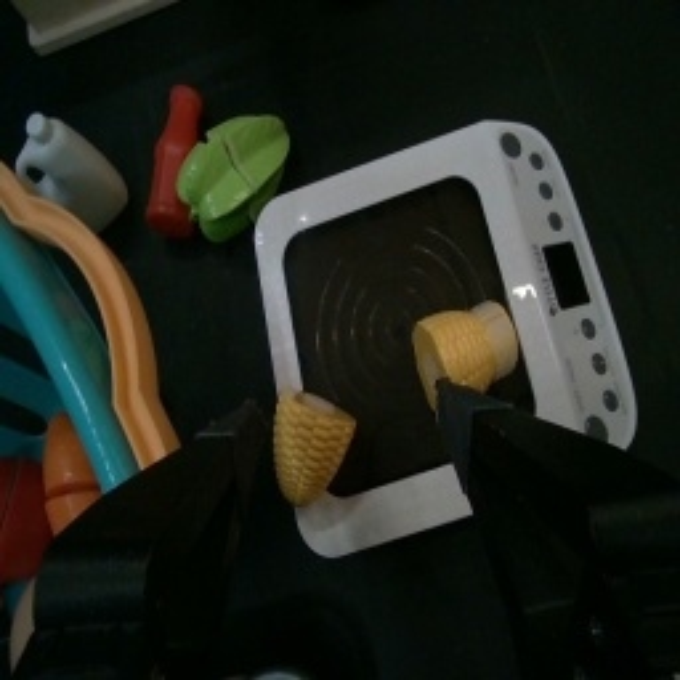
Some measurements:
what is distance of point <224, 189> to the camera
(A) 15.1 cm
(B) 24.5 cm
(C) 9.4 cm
B
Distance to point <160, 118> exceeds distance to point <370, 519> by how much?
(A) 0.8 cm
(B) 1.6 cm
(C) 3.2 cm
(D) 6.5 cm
D
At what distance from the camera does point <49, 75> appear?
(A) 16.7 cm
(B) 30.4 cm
B
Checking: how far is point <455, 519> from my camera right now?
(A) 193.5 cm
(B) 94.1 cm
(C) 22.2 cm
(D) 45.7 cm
C
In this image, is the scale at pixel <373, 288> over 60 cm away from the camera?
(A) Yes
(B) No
B
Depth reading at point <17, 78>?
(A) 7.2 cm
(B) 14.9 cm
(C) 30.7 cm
C
